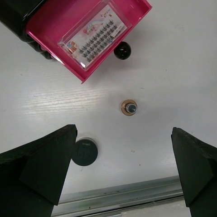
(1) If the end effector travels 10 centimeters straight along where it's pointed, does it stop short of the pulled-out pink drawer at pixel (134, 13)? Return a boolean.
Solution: true
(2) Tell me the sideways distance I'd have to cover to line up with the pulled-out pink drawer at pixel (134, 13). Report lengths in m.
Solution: 0.012 meters to the right
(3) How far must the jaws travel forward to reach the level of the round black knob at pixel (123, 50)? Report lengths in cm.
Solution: 18.3 centimeters
